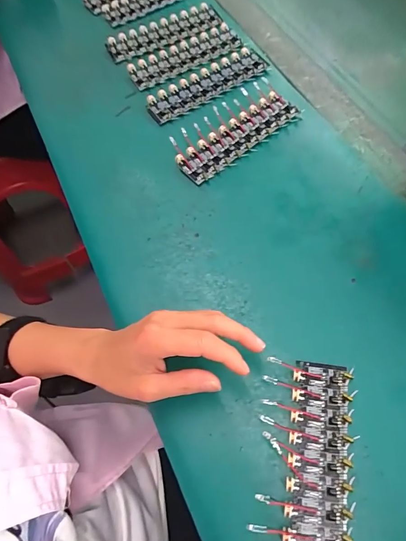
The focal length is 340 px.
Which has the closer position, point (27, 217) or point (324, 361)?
point (324, 361)

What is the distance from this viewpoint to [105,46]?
1.710ft

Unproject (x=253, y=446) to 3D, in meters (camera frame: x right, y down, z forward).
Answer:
(0.040, 0.136, 0.248)

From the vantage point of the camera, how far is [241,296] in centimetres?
31.9

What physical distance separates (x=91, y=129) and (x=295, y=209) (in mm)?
271

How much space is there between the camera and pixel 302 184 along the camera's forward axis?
14.19 inches

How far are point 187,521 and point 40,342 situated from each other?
0.940ft

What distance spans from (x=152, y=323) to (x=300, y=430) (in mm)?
138

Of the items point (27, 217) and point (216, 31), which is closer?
point (216, 31)

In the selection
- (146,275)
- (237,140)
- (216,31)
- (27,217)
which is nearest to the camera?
(146,275)

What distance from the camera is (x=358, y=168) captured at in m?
0.368

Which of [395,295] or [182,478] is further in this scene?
[395,295]

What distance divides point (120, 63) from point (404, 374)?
51.1cm

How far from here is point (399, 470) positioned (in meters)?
0.228

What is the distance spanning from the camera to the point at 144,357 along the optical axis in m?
0.229

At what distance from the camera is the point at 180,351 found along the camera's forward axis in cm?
22.6

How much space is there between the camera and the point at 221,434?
0.840 feet

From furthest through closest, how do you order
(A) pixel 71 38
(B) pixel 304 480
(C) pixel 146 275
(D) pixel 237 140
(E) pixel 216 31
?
(A) pixel 71 38 > (E) pixel 216 31 > (D) pixel 237 140 > (C) pixel 146 275 > (B) pixel 304 480

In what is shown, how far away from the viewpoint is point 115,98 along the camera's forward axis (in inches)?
18.58

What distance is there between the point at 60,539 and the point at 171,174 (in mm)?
339

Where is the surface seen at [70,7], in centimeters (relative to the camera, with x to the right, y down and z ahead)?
(-19.8, -40.1, 59.4)

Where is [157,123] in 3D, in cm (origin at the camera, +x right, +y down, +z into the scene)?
(-5.1, -17.5, 44.1)

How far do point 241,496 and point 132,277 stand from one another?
21.2 cm
